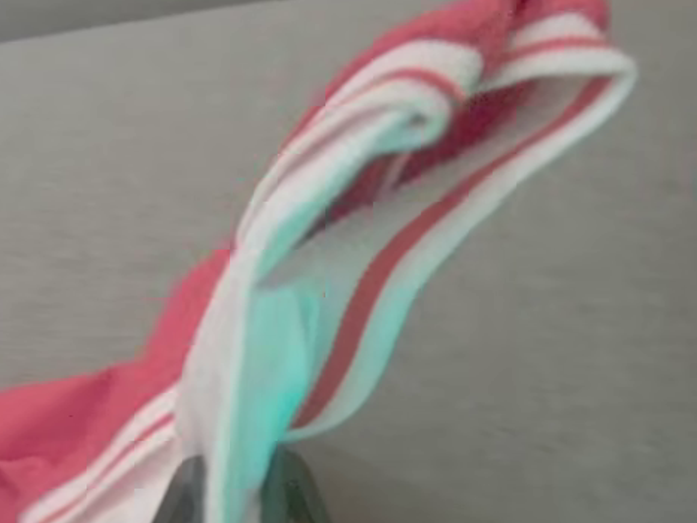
(1) Depth to point (657, 195), please.
(A) 27.1 centimeters (B) 15.2 centimeters
Solution: A
(2) If you stretched a string from point (18, 463) straight to point (66, 327), how long would it be?
(A) 10.9 centimeters (B) 3.0 centimeters (C) 5.7 centimeters
Solution: C
(3) Is the distance from the camera to point (18, 463) smaller than the distance from the camera to point (66, 327)?
(A) Yes (B) No
Solution: A
